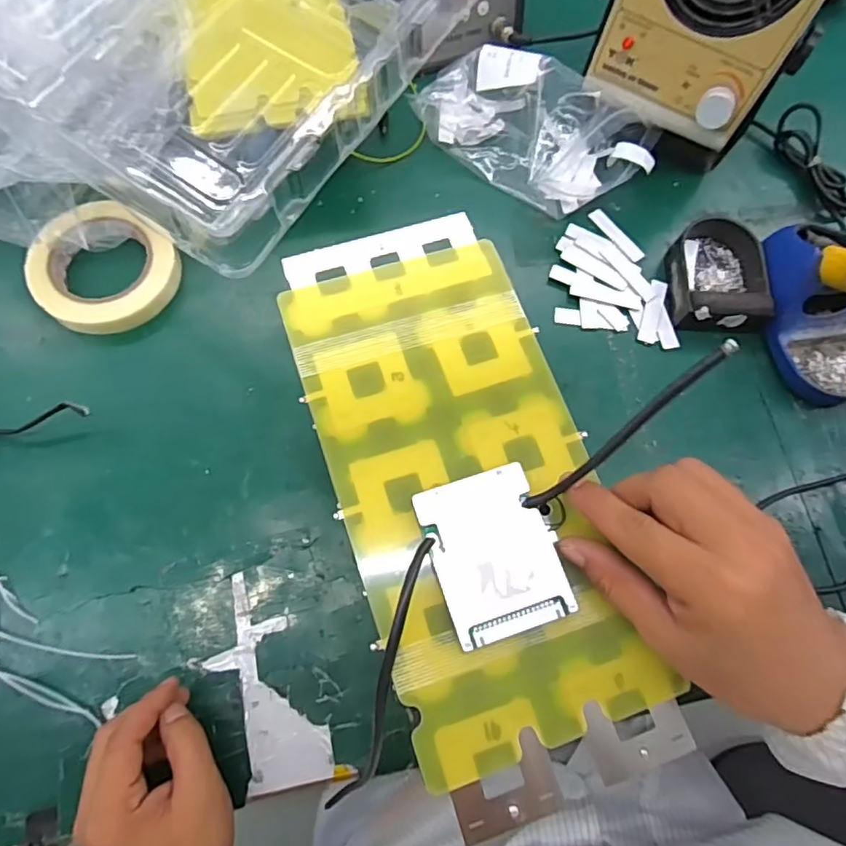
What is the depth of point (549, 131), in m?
0.502
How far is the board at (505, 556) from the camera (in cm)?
28.7
